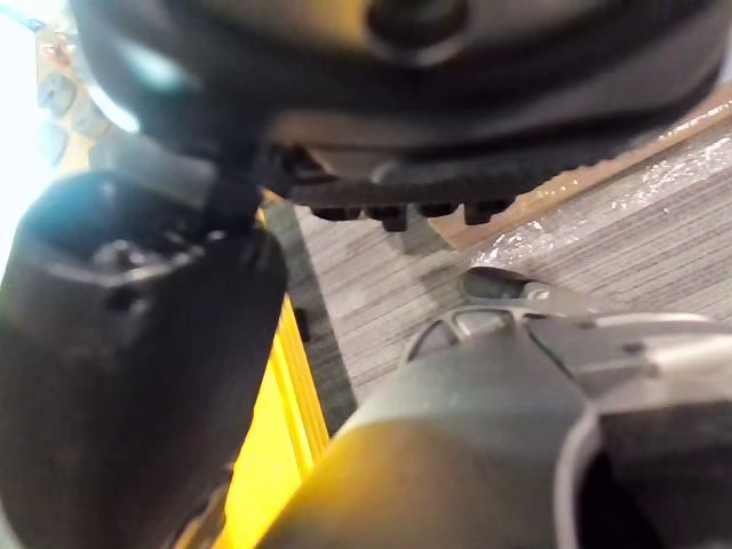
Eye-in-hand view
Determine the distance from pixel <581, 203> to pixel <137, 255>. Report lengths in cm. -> 61.0 cm
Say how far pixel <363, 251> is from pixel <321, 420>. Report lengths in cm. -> 30.2 cm
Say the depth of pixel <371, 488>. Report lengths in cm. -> 4.5 cm
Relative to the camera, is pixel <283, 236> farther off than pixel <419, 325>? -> Yes
